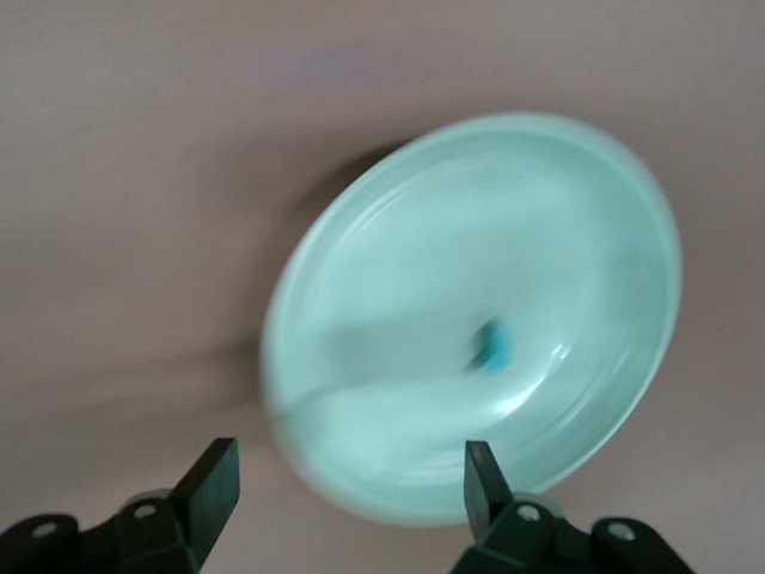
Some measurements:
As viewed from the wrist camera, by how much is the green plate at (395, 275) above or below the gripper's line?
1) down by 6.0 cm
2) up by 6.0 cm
2)
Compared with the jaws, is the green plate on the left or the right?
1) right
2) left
1)
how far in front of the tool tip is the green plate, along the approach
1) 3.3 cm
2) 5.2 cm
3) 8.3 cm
2)
